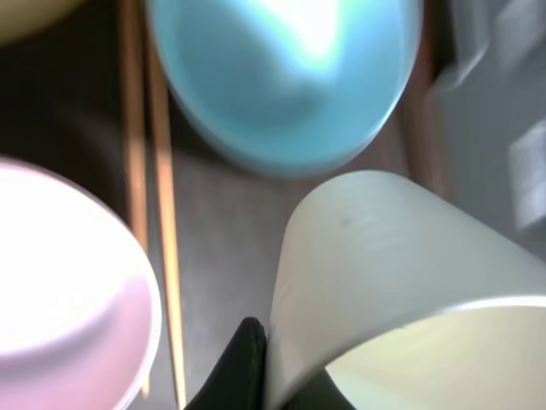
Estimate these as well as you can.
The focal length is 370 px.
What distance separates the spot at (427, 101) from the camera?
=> 248 millimeters or so.
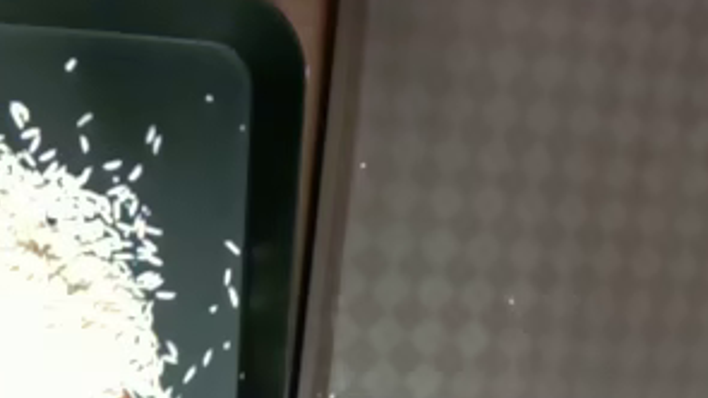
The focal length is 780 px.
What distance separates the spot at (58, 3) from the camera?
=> 252 millimeters or so.
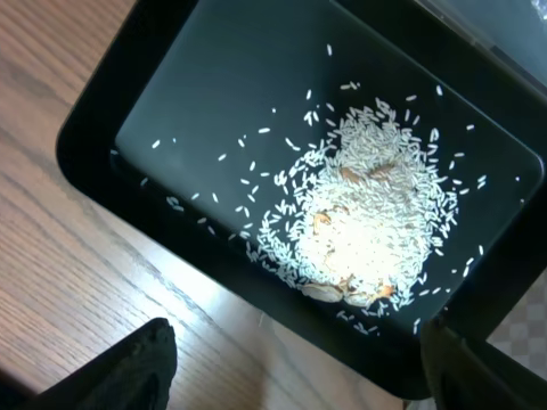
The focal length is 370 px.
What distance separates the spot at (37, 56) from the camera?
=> 247 millimeters or so.
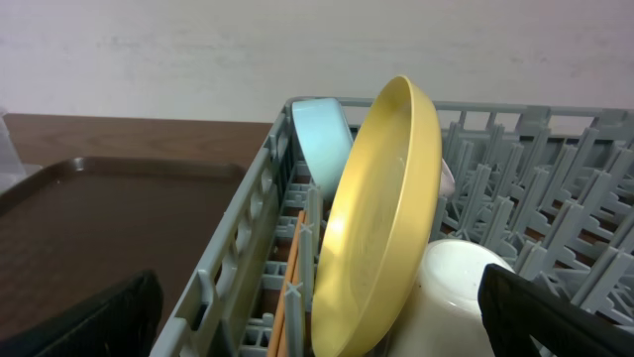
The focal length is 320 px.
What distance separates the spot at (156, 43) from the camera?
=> 567 millimeters or so.
